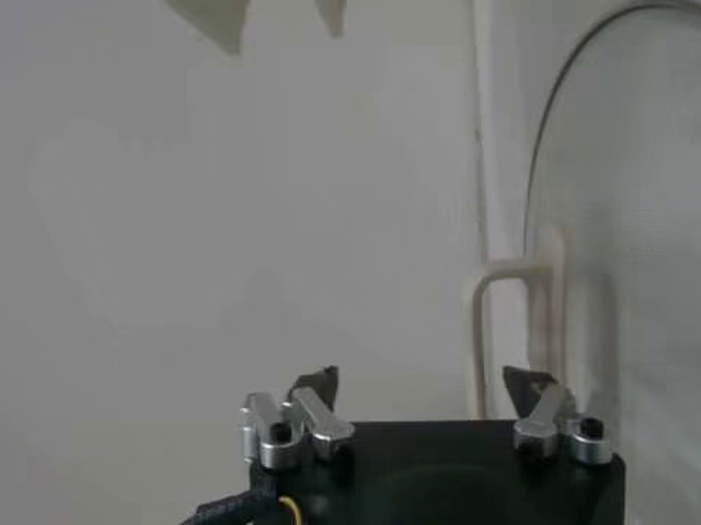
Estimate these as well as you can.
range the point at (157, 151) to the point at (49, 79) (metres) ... 0.15
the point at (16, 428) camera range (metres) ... 0.64
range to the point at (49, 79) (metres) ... 0.58
